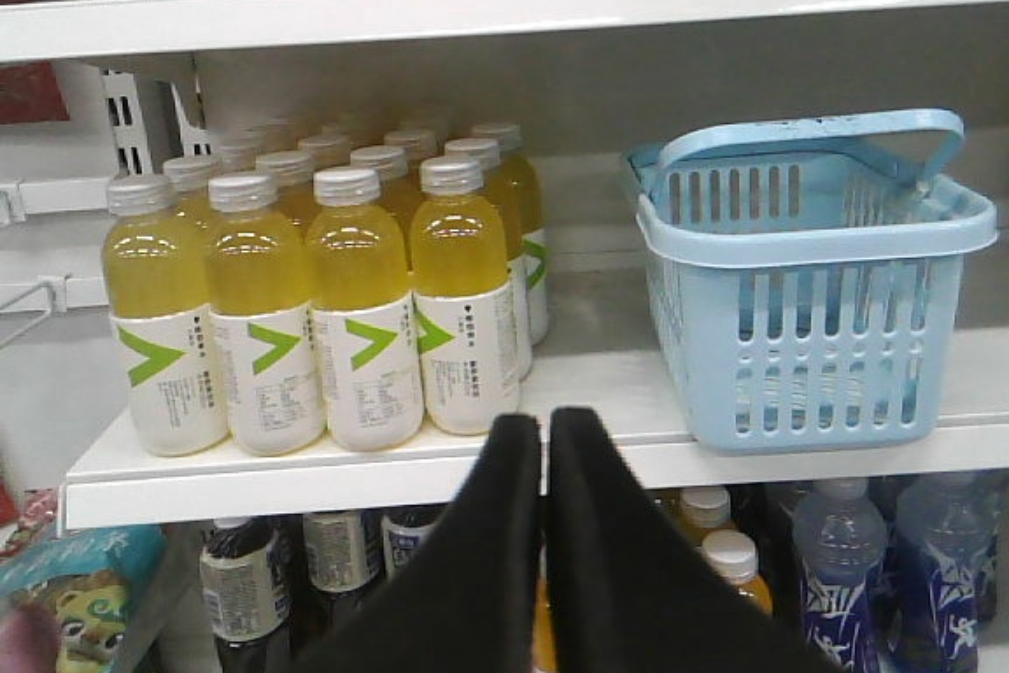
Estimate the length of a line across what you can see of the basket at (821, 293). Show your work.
Actual size ~ 20.3 cm
Edge pixels: (807, 119), (834, 448)
Apparent size = sqrt((834 - 807)**2 + (448 - 119)**2) = 330 px
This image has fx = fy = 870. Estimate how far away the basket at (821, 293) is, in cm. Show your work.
Distance = focal length * actual size / apparent size = 870 * 20.3 / 330 = 53.5 cm
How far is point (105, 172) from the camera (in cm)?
86.0
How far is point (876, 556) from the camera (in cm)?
67.8
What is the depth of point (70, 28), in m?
0.47
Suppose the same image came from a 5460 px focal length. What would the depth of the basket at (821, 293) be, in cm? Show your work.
Distance = focal length * actual size / apparent size = 5460 * 20.3 / 330 = 335.9 cm
